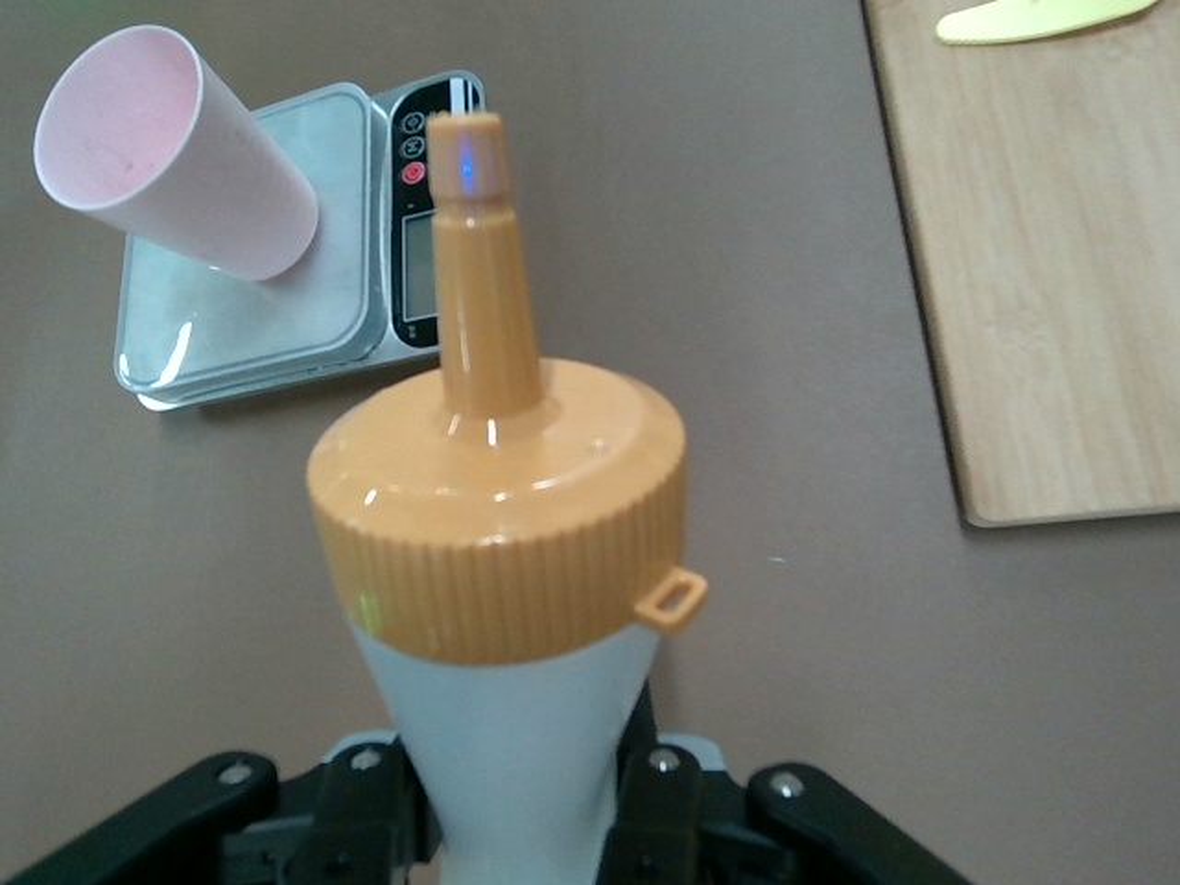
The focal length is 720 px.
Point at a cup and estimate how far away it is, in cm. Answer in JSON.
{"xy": [150, 148], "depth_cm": 29.4}
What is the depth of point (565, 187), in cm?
34.0
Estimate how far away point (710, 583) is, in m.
0.281
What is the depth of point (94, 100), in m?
0.274
